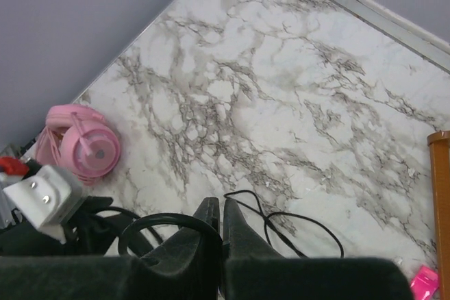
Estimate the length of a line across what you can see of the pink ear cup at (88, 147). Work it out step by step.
Real span: about 10.2 cm
Opposite edges: (63, 138), (118, 159)
Span in pixels = sqrt((118 - 63)^2 + (159 - 138)^2) = 59 px
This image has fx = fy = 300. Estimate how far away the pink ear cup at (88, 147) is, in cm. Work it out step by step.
Distance = focal length * real span / span in pixels = 300 * 10.2 / 59 = 51.9 cm
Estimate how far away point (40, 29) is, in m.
0.59
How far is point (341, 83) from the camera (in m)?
0.48
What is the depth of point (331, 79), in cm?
48.9
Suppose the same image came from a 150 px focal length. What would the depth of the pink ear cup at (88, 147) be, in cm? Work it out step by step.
Distance = focal length * real span / span in pixels = 150 * 10.2 / 59 = 25.9 cm
